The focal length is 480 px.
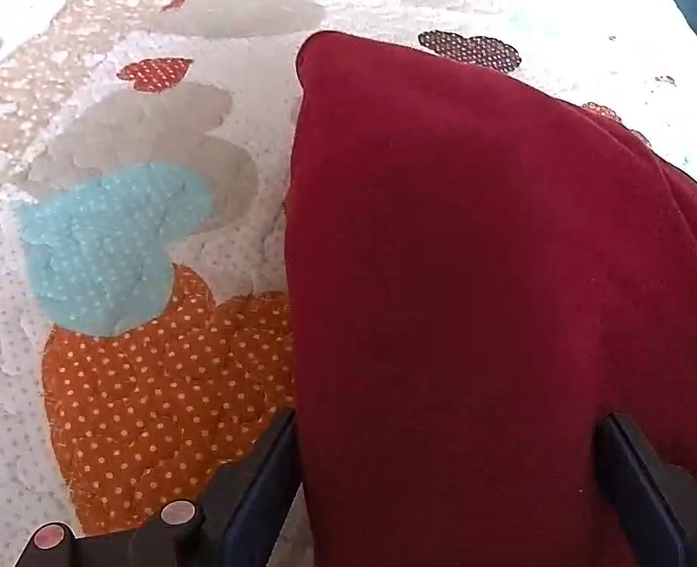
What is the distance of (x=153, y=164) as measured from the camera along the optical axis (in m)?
0.205

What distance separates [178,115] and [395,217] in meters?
0.166

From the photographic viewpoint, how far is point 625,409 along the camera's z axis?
0.101 meters

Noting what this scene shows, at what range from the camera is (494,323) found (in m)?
0.102

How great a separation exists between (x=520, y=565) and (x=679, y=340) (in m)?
0.078

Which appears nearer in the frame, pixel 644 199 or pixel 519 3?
pixel 644 199

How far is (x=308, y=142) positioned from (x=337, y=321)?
2.28 inches

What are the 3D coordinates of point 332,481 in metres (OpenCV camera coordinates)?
(-0.004, 0.039, 0.091)

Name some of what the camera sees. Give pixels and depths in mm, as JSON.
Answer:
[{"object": "heart-patterned quilt", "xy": [128, 275], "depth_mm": 170}, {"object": "dark red garment", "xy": [481, 275], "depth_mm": 108}]

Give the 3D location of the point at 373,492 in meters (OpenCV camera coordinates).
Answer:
(0.004, 0.040, 0.088)

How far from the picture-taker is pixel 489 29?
1.104 feet

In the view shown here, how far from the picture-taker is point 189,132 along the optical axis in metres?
0.220

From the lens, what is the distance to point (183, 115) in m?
0.227

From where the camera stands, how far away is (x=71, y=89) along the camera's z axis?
0.231m

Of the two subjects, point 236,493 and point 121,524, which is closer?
point 236,493

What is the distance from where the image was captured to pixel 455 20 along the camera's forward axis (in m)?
0.336

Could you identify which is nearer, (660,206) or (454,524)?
(454,524)

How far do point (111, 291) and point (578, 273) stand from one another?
15.5cm
